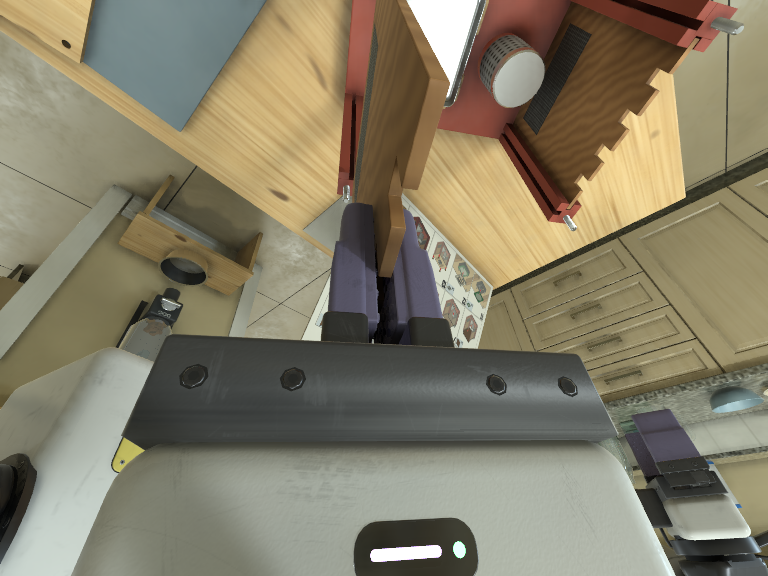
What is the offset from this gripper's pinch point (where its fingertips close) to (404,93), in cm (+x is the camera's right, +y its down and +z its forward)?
(1.0, -2.8, -5.5)

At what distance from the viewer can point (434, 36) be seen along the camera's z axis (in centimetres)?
36.0

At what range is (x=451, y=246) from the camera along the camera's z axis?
0.639 m

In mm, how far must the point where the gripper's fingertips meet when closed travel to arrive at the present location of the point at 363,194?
46

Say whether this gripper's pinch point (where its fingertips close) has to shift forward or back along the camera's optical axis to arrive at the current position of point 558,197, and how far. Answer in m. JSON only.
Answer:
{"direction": "forward", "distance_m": 0.195}

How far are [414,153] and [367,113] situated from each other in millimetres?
135

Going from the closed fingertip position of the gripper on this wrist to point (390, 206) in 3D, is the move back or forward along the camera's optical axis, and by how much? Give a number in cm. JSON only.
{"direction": "back", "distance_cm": 4.6}

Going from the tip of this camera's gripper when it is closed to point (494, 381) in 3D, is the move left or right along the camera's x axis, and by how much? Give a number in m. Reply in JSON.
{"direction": "right", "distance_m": 0.029}

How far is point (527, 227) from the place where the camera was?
0.623 metres

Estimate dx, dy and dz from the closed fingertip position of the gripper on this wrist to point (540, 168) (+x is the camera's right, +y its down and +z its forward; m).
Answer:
(0.187, -0.120, 0.233)

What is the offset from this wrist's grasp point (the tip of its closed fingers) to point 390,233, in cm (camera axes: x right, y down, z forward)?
(0.7, 0.5, -5.0)

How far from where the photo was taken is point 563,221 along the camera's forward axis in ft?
1.107

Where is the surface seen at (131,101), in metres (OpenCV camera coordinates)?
(-0.338, -0.250, 0.418)

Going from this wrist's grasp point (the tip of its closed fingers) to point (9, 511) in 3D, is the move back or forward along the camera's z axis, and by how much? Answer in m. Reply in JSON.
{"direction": "forward", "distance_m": 0.074}

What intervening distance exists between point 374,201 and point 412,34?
5.2cm

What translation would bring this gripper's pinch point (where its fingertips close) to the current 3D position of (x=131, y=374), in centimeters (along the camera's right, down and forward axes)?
(-23.5, 10.1, 16.7)

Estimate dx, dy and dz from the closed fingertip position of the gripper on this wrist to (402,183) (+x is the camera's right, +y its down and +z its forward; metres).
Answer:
(0.009, -0.004, -0.061)

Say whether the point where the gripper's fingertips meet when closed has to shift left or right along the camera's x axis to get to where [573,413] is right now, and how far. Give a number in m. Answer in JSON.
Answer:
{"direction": "right", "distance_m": 0.046}

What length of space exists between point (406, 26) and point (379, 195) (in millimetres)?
44

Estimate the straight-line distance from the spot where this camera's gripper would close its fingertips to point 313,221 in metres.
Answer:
0.480
